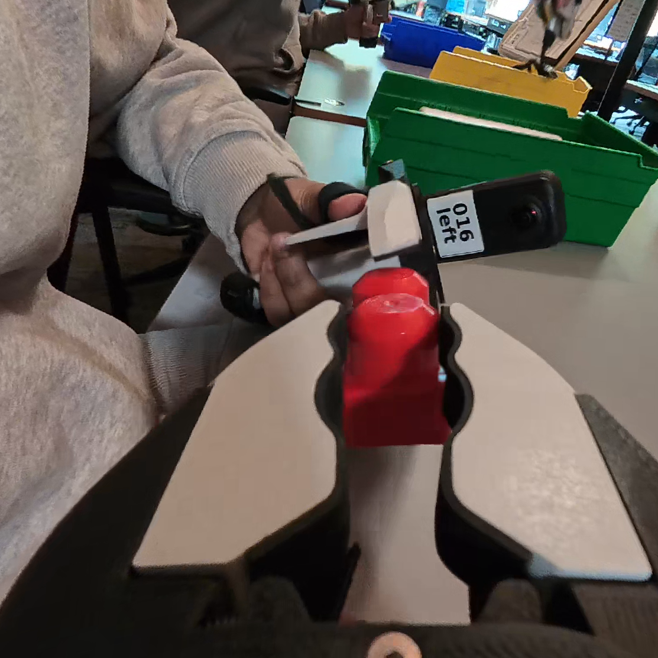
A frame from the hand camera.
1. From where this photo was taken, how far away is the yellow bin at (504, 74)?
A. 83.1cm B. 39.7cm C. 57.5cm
A
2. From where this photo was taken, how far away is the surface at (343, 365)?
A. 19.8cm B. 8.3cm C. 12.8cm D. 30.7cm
C
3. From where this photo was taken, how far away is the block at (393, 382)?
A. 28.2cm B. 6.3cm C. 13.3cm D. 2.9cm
C
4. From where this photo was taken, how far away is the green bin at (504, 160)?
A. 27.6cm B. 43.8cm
B
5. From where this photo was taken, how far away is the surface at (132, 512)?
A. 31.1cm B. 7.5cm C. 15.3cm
B
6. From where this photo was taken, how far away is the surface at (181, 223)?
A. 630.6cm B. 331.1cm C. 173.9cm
C
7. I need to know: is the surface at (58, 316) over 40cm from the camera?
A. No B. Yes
A
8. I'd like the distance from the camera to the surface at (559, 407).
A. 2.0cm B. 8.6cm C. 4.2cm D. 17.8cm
B
